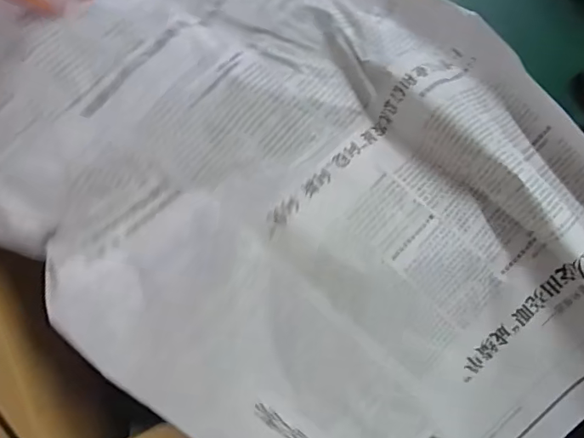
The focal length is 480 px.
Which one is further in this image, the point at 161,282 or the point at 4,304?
the point at 4,304

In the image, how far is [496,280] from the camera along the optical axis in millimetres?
328

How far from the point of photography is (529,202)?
300 millimetres

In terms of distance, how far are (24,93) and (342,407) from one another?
0.31 meters

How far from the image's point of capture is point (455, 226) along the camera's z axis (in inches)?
13.10

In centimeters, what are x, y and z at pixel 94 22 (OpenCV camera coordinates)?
(-13.6, -14.1, 38.8)

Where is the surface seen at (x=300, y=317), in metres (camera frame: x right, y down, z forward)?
(0.008, 0.067, 0.330)

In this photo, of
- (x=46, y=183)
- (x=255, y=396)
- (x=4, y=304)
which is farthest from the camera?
(x=4, y=304)

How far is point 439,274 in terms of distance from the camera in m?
0.33

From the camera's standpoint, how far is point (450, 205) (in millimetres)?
339

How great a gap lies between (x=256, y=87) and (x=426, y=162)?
13.6cm

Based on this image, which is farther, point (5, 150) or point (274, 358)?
point (5, 150)

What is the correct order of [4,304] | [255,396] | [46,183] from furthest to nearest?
1. [4,304]
2. [46,183]
3. [255,396]

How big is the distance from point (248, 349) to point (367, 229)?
0.11 m

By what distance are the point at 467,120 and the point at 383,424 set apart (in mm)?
227

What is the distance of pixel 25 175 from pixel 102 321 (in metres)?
0.12

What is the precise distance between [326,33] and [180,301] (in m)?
0.22

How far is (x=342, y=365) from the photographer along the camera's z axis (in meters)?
0.33

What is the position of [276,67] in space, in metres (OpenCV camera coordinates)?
(-0.008, -0.111, 0.365)

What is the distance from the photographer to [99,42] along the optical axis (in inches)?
15.19

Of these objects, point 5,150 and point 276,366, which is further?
point 5,150

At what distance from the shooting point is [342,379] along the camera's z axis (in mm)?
332

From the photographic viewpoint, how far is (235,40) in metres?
0.38
